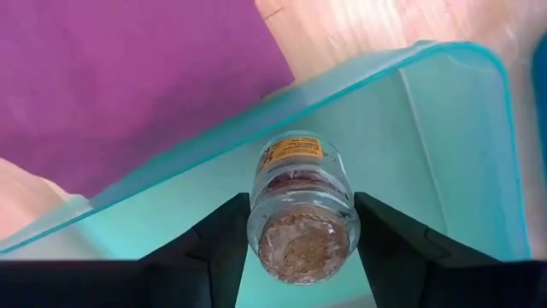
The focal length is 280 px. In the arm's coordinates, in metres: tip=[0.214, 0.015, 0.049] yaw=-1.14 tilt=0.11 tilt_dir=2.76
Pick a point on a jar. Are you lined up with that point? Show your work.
Jar: pixel (302, 225)
Going straight down, the gripper lands at: (302, 202)
Error right in the image ~ -0.001 m
Error up in the image ~ 0.013 m (as if seen from straight overhead; perspective puts the point's pixel below the landing spot)
Image right, in the arm's axes = (cos(yaw), sin(yaw)) = (cos(-1.14), sin(-1.14)) = (0.418, -0.909)
Image up, in the arm's axes = (-sin(yaw), cos(yaw)) = (0.909, 0.418)
Move = error right * image right + error up * image up = -0.001 * (0.418, -0.909) + 0.013 * (0.909, 0.418) = (0.011, 0.006) m
Goal = tip + move = (0.214, 0.015) + (0.011, 0.006) = (0.225, 0.021) m
Distance to move = sqrt(0.011**2 + 0.006**2) = 0.013 m
Lined up (within 0.02 m)? 0.013 < 0.02, so yes
